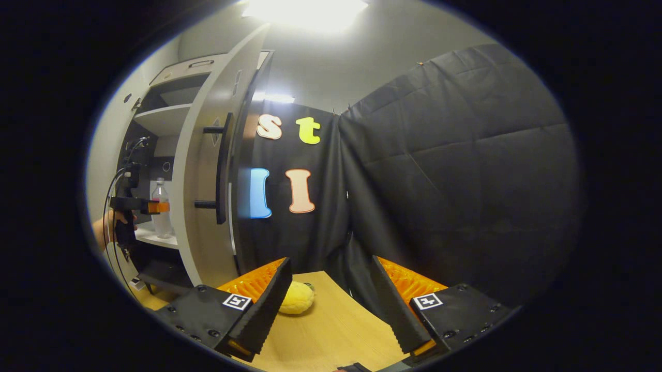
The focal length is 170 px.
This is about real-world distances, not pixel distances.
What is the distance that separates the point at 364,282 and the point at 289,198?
29.47 inches

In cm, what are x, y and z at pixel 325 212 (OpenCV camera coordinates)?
(-4.5, 16.6, 104.1)

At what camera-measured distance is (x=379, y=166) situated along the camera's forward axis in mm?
847

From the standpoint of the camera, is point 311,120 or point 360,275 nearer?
point 360,275

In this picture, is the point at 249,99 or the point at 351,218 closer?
the point at 249,99

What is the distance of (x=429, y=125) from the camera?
0.582 m

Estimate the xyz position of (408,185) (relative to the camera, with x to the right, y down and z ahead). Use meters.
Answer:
(0.350, -0.021, 0.699)

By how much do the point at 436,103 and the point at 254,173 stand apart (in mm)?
946

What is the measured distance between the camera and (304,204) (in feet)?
3.199

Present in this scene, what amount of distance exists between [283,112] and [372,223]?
1003 millimetres

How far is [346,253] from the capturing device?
1031 millimetres

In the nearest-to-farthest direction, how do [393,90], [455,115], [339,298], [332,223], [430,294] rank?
1. [430,294]
2. [455,115]
3. [339,298]
4. [393,90]
5. [332,223]

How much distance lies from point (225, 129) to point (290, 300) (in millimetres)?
570

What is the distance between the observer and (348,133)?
3.619ft

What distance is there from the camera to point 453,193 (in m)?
0.505

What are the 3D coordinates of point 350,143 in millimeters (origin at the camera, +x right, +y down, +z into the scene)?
(126, -362, 1084)

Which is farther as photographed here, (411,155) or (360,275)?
(360,275)

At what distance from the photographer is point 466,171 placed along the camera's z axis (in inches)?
17.88

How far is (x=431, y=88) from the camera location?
0.535 m

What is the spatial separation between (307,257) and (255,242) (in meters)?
0.364

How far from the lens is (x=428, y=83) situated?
0.541 m

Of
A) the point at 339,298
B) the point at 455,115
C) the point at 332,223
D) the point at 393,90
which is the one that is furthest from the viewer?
the point at 332,223

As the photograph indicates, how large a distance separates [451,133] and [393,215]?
1.739 feet
